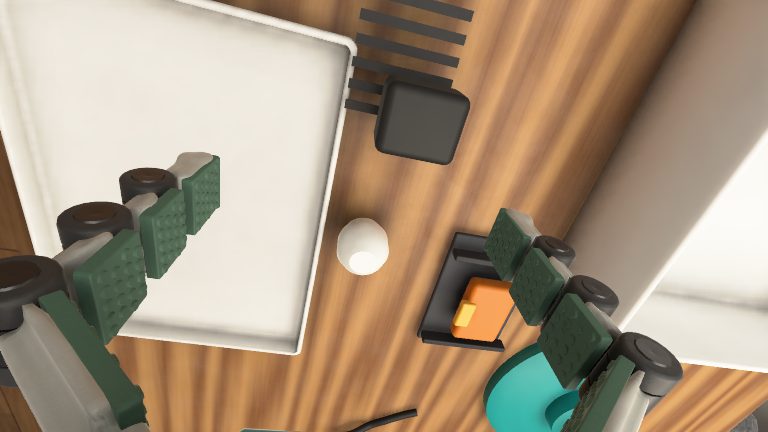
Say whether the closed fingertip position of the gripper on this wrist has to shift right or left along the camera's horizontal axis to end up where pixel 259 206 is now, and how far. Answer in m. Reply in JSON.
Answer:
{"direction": "left", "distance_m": 0.131}

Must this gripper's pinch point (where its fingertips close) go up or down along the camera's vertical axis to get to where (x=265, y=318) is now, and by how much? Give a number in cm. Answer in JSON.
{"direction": "down", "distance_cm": 14.3}

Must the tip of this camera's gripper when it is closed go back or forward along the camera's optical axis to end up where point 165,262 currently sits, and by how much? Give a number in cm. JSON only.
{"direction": "back", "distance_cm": 4.4}

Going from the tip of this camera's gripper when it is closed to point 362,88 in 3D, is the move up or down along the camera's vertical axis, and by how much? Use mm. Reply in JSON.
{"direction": "up", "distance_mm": 108}

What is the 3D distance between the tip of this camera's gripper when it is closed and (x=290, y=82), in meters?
0.23

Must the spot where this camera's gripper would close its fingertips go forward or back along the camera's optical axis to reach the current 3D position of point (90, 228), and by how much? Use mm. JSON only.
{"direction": "back", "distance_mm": 67}

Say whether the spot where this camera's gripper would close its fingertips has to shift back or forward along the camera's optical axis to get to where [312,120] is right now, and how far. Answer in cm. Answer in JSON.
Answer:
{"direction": "forward", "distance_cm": 20.0}

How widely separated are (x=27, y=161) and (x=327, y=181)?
293 millimetres

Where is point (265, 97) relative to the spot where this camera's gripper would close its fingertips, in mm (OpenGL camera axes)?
(-105, 109, -187)

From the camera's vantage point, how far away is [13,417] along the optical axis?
167.5 centimetres

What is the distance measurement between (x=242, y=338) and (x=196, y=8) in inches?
15.34

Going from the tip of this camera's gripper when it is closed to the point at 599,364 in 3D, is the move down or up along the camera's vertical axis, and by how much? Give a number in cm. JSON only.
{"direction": "down", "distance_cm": 4.6}

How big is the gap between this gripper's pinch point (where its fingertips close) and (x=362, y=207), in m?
0.26

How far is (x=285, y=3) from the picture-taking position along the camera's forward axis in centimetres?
30.5

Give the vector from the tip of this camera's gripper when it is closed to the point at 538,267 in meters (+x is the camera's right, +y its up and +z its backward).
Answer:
(0.062, -0.022, 0.028)

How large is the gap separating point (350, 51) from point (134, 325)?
43.9cm

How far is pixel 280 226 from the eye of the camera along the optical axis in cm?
40.7

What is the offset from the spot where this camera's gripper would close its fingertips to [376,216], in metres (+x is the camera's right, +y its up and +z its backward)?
(0.000, -0.005, -0.265)

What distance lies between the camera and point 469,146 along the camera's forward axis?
0.38m

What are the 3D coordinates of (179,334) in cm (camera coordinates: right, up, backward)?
(-26.9, -15.6, -46.1)
